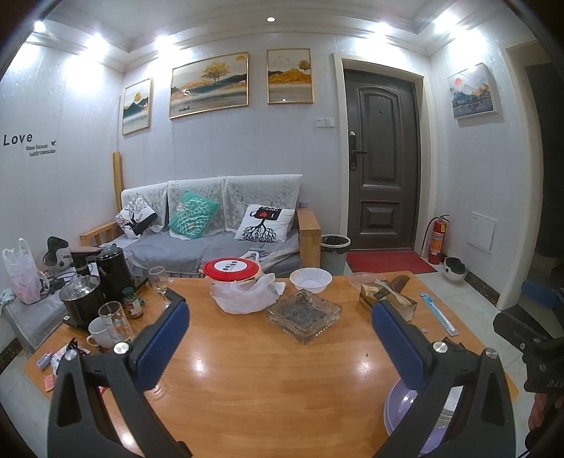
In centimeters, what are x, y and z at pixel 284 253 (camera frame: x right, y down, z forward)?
(2.1, 9.0, 128.9)

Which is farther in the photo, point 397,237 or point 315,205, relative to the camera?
point 397,237

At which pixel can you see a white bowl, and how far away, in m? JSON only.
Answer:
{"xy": [311, 279], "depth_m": 0.771}

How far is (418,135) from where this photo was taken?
1.824m

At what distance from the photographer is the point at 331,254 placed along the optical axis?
160.1 centimetres

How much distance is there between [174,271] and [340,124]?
1.787 meters

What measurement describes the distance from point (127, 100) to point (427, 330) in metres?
3.000

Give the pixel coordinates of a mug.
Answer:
[97,333]

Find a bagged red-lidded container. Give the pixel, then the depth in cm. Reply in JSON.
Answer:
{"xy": [233, 282], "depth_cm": 57.3}

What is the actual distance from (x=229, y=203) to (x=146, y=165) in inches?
41.20

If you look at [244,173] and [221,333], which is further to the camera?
[244,173]

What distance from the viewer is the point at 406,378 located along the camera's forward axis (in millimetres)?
66

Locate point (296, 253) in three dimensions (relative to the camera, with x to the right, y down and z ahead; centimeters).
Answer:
(9.5, 9.6, 131.0)

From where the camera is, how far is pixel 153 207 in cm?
179.4

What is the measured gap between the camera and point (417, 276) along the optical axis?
5.386 feet

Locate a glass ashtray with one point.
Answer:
(304, 315)

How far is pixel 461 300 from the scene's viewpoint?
1179 mm

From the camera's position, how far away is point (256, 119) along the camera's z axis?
168.9 centimetres

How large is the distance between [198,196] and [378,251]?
1.930 m

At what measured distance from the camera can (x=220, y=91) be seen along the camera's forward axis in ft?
5.223

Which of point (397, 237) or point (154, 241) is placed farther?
point (397, 237)
